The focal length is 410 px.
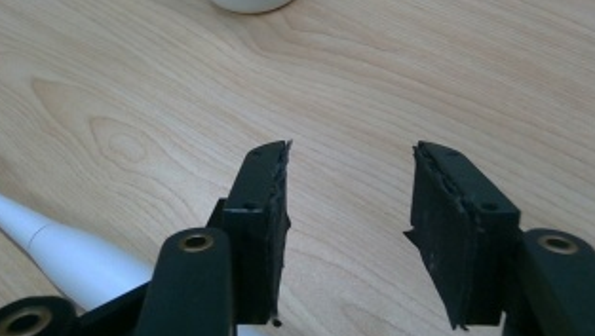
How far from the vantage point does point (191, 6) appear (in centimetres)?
27.4

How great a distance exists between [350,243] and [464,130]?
8.3cm

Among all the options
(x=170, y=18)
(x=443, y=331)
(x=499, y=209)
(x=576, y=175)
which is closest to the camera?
(x=499, y=209)

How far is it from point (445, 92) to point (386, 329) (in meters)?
0.125

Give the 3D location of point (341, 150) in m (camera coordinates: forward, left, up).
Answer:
(0.201, -0.021, 0.008)

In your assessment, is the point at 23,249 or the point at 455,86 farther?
the point at 455,86

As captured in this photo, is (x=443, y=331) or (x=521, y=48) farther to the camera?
(x=521, y=48)

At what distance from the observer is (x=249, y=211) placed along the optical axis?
0.073 m

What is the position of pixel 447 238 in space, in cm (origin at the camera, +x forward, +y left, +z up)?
(8.2, -3.0, -1.4)

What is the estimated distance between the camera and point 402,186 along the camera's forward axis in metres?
0.187

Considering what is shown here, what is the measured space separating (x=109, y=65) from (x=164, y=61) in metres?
0.034

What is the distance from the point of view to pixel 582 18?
0.770 feet

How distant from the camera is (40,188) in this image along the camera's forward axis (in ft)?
0.677

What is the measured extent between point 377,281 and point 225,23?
0.184m

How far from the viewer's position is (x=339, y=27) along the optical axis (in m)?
0.250

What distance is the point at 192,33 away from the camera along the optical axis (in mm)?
259

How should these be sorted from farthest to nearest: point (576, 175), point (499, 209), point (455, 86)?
point (455, 86) → point (576, 175) → point (499, 209)

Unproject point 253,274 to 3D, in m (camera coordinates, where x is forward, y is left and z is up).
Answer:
(0.076, 0.008, -0.019)

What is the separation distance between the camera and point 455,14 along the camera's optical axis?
0.808ft

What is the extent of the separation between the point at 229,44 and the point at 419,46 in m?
0.114

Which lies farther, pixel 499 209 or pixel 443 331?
pixel 443 331

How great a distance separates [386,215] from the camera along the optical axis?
181 millimetres

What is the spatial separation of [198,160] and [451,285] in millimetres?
151
